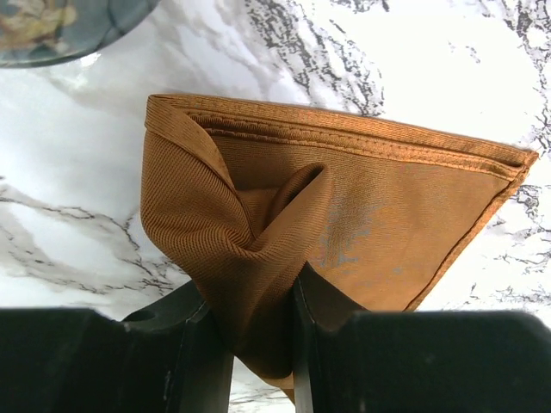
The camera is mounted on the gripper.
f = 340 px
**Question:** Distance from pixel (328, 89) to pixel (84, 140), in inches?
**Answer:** About 3.1 in

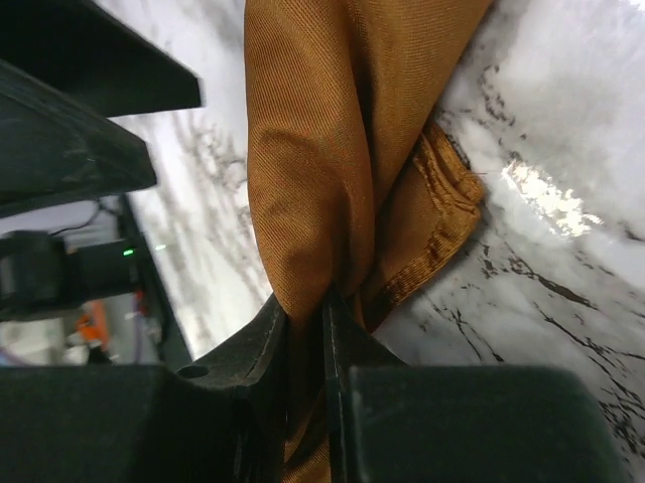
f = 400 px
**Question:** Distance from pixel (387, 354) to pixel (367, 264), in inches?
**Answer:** About 1.7 in

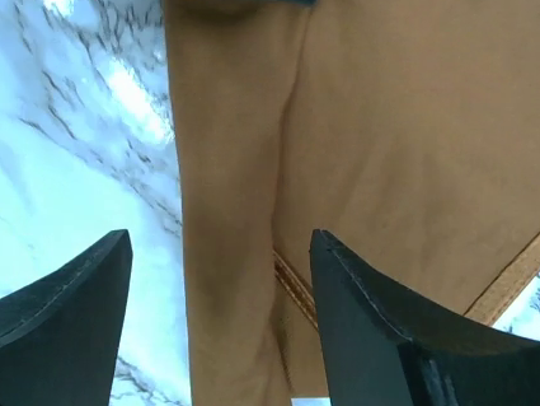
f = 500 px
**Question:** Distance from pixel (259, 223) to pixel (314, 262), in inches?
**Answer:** About 2.7 in

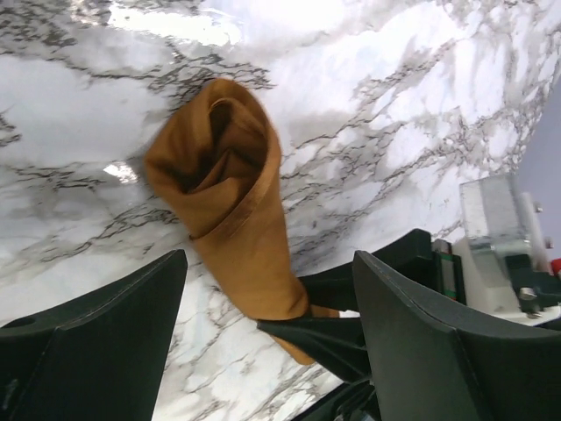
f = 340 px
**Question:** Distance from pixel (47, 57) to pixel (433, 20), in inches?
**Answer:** About 10.4 in

